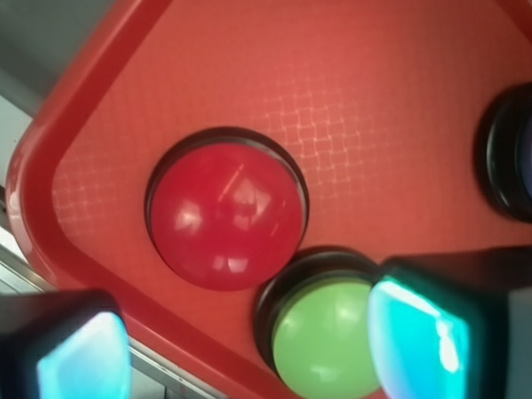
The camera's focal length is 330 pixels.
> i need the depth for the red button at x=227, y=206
0.148 meters
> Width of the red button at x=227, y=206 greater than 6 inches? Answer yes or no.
no
